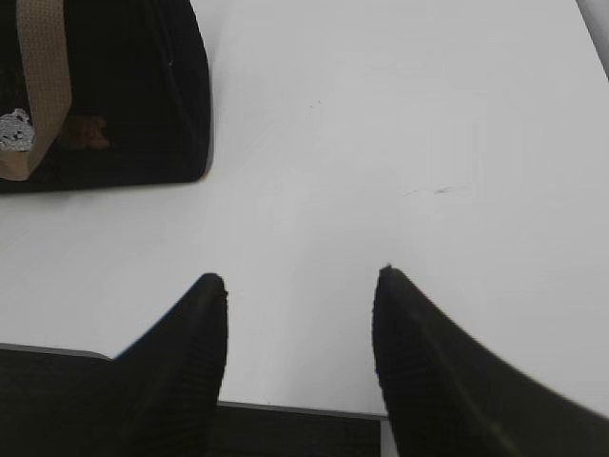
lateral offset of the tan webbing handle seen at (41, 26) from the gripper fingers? left by 14.6 cm
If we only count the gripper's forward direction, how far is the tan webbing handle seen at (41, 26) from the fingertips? ~19.5 cm
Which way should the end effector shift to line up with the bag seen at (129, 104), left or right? left
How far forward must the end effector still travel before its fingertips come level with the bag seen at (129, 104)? ~23.5 cm
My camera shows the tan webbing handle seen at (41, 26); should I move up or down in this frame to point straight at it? up
